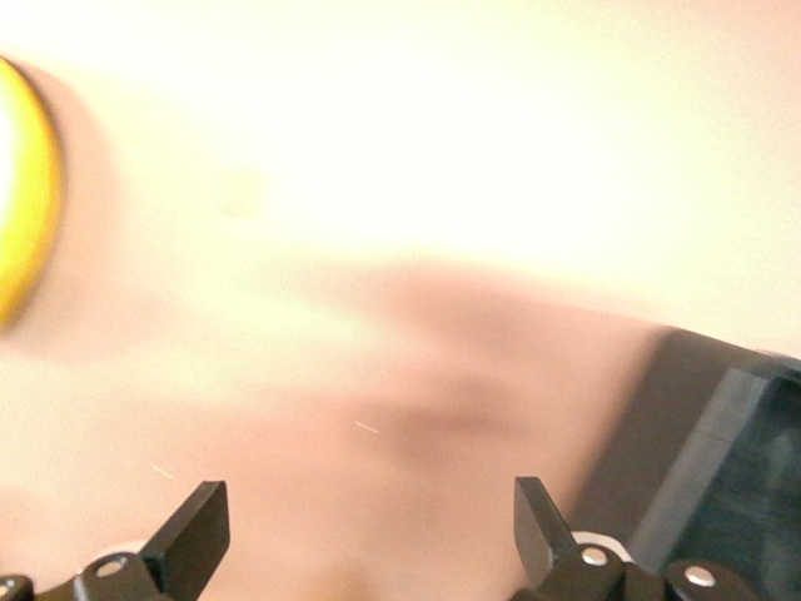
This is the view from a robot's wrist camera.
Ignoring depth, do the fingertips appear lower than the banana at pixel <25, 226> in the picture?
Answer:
yes
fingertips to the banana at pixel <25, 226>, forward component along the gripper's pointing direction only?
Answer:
13.3 cm
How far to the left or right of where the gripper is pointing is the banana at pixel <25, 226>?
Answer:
21.7 cm left
